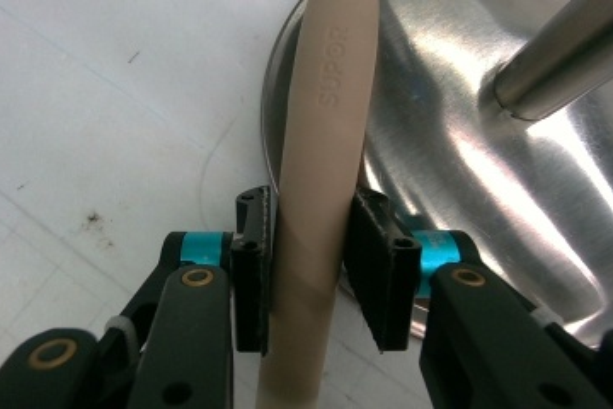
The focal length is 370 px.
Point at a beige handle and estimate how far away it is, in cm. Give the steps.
Pixel: (332, 80)
Endpoints: (279, 198), (348, 208)
Span in pixels = √((348 − 279)² + (208 − 198)²) = 70 px
Real span ≈ 1.6 cm
Distance from the camera = focal length × real span ÷ span in pixels = 370 × 1.6 ÷ 70 = 8.5 cm
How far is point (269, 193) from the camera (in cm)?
9.4
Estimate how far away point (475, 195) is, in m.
0.108
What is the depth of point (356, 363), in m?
0.108
